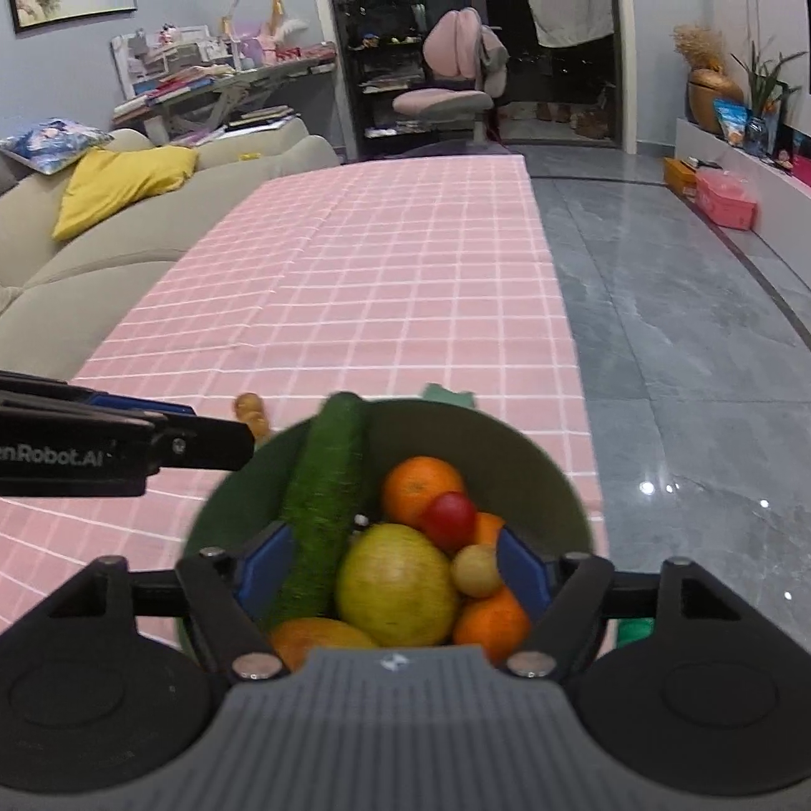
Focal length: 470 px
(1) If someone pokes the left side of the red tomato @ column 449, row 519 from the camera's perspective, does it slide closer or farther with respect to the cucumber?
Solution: farther
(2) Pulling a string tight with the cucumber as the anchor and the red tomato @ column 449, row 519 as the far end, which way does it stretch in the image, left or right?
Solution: right
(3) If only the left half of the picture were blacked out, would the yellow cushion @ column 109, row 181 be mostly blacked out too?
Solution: yes
